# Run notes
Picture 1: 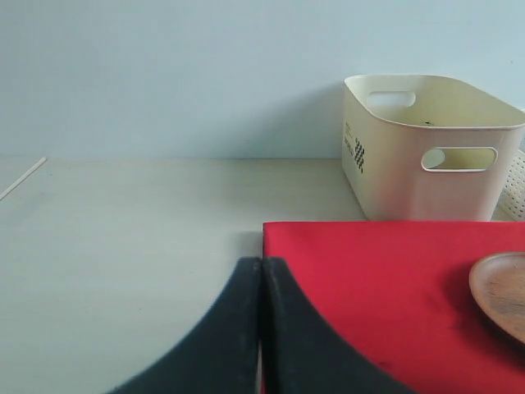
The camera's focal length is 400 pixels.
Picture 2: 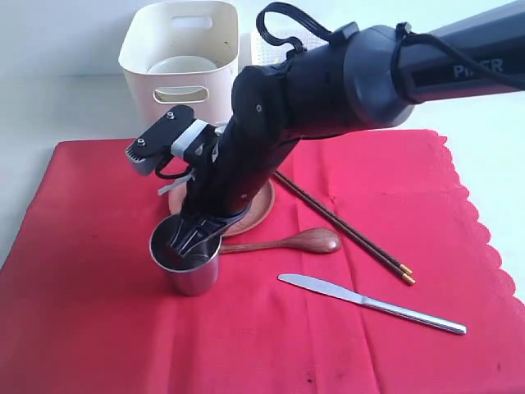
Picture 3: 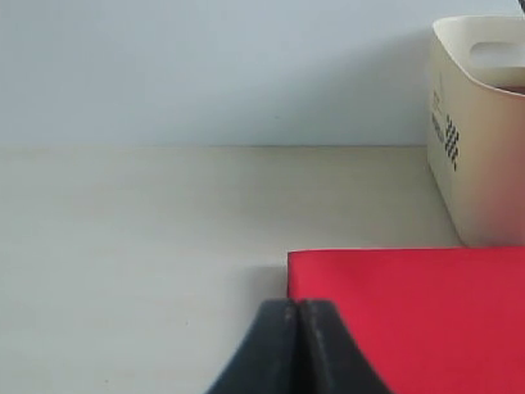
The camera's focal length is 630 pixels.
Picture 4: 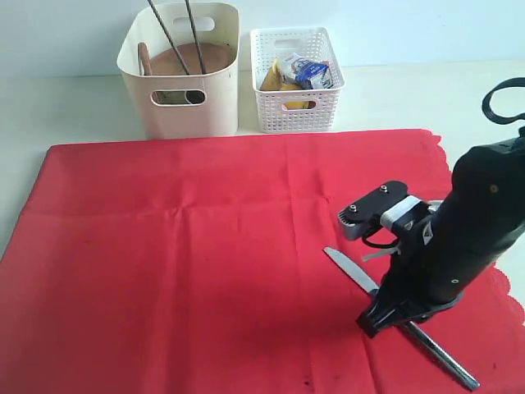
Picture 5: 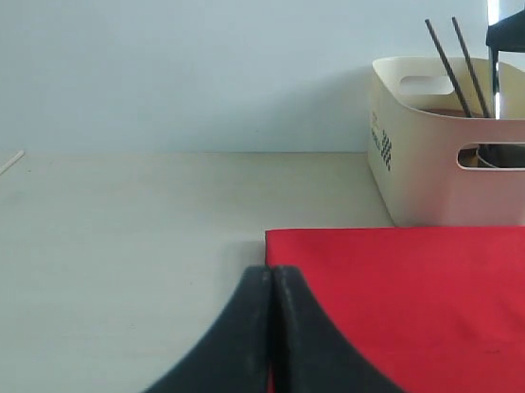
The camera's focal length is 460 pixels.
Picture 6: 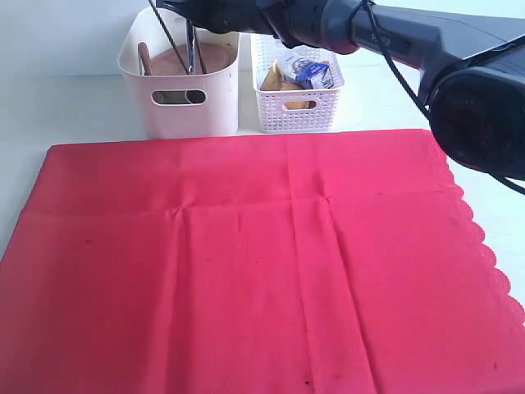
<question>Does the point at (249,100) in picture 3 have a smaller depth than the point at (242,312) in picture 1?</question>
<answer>nope</answer>
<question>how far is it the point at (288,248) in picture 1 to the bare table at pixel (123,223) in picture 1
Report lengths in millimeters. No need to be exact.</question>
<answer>218 millimeters</answer>
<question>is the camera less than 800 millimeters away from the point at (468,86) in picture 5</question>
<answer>yep</answer>
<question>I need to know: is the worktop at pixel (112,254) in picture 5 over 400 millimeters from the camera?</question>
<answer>yep</answer>
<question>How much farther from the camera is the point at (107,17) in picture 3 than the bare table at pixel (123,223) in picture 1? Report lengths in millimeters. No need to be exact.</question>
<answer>127 millimeters</answer>
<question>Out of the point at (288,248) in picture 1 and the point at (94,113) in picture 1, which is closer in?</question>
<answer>the point at (288,248) in picture 1</answer>
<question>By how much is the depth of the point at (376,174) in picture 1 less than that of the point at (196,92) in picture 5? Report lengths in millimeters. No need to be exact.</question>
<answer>190 millimeters</answer>
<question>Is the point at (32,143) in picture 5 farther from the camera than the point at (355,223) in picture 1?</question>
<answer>yep</answer>
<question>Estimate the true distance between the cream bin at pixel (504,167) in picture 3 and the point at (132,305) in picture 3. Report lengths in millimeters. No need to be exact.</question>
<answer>285 millimeters</answer>
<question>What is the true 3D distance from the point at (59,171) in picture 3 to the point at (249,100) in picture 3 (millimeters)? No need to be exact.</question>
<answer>208 millimeters</answer>
